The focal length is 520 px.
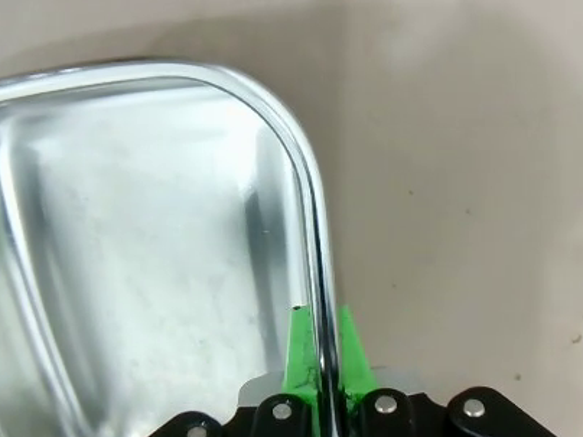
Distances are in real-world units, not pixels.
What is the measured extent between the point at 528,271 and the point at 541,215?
20mm

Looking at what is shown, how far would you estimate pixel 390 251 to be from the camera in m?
0.161

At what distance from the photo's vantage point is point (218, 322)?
0.173 metres

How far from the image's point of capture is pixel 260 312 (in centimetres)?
17.0

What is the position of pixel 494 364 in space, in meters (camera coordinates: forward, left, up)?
(0.170, -0.071, -0.052)

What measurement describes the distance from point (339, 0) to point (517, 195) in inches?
3.09

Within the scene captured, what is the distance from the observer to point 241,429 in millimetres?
101

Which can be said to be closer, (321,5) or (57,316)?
(321,5)

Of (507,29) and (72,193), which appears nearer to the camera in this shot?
(507,29)

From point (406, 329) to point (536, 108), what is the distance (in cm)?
8.3

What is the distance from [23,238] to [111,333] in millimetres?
47

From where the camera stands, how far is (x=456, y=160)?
14.9 cm

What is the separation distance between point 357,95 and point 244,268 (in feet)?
0.209

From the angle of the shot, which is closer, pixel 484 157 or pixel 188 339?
pixel 484 157

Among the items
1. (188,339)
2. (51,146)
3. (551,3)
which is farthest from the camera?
(188,339)

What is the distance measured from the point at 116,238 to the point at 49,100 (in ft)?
0.163

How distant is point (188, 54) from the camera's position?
0.148 meters

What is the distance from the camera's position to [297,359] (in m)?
0.126

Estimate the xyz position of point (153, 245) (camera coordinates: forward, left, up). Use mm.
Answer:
(165, 45, -9)

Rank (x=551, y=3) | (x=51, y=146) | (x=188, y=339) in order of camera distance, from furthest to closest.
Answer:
(x=188, y=339) > (x=51, y=146) > (x=551, y=3)

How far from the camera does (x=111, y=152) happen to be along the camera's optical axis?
6.12 inches

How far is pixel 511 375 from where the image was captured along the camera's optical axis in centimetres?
17.1

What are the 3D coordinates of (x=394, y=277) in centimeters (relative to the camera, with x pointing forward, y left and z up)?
(16.4, -3.3, -1.9)
